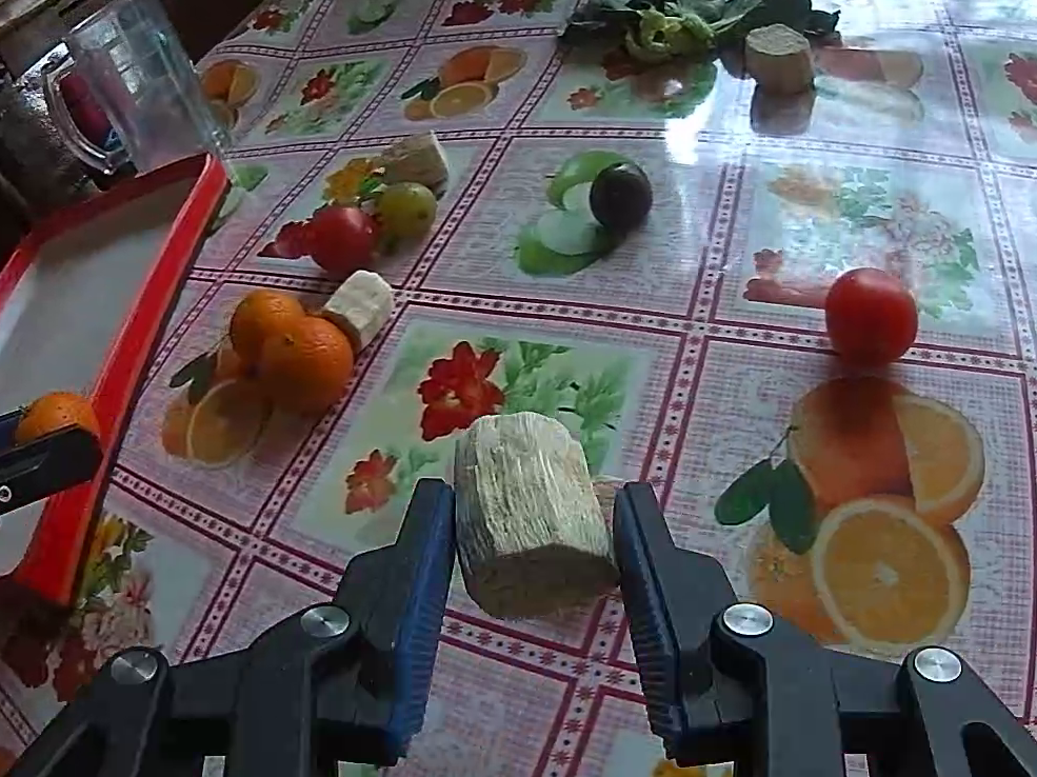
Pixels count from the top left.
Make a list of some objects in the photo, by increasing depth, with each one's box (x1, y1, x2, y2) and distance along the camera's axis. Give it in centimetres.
- red tomato: [824, 267, 918, 367], 18.0 cm
- red tomato: [307, 205, 377, 278], 27.9 cm
- green round fruit: [375, 182, 437, 241], 28.8 cm
- green round fruit: [546, 150, 626, 207], 30.5 cm

